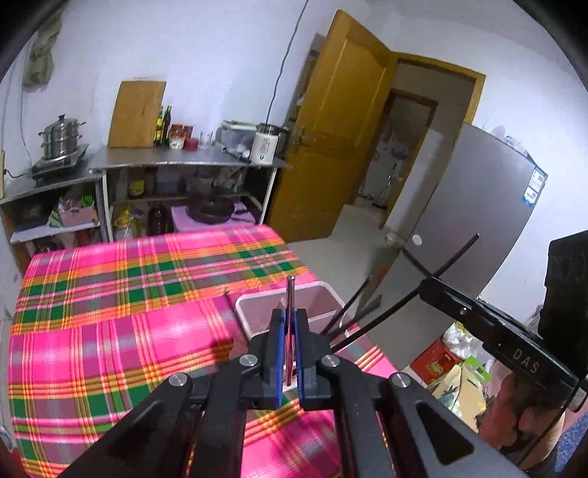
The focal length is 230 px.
The distance separating the pink utensil caddy at [319, 294] and pixel [449, 123] is roughly 2.96 meters.
Measured from the camera, the pink utensil caddy at [319, 294] is 0.36 meters away.
In camera coordinates, pixel [248, 331] has a depth of 0.24 meters.
The straight-line distance between pixel [438, 118] and pixel [248, 331] is 3.16 meters.
Pixel [333, 282] lies at roughly 1.77 meters from the camera.
The real-world distance between pixel [351, 102] and pixel [153, 293] is approximately 1.76 meters.
